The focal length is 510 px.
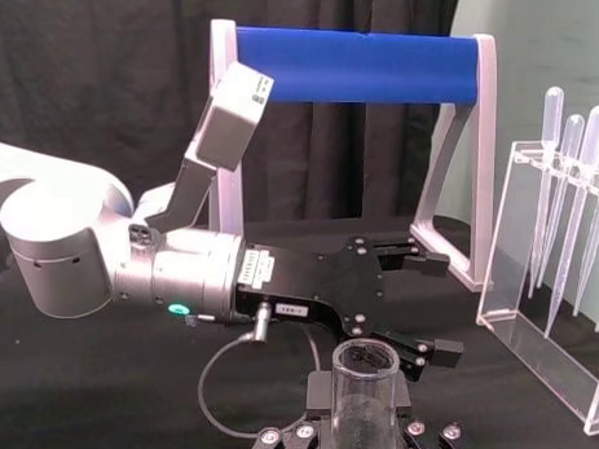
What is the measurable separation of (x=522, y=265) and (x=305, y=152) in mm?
628

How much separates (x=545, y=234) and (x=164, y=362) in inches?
14.23

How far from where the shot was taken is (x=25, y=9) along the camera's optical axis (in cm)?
103.6

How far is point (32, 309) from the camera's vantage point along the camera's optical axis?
1.708ft

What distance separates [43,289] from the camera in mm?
330

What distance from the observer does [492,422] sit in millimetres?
393

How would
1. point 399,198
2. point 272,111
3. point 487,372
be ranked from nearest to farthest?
point 487,372, point 399,198, point 272,111

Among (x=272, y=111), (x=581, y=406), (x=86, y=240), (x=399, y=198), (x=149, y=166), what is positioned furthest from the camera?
(x=149, y=166)

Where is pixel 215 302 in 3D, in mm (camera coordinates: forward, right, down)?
(332, -54, 50)

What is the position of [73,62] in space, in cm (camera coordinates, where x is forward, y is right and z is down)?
(107.7, -47.4, -34.0)

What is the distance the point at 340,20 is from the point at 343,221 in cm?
42.7

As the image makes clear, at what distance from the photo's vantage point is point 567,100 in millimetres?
905

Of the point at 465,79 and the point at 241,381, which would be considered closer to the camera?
the point at 241,381

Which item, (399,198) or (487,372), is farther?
(399,198)

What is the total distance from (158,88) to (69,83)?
0.186 m

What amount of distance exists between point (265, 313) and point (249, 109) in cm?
14.1

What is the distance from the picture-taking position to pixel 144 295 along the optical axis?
0.334 m

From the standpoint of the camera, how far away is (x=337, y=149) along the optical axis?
1007mm

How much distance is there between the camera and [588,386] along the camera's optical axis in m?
0.427

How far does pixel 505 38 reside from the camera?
107.5cm

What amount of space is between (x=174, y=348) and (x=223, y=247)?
176 millimetres

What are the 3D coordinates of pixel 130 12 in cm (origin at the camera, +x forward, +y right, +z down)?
(104.1, -34.6, -43.5)
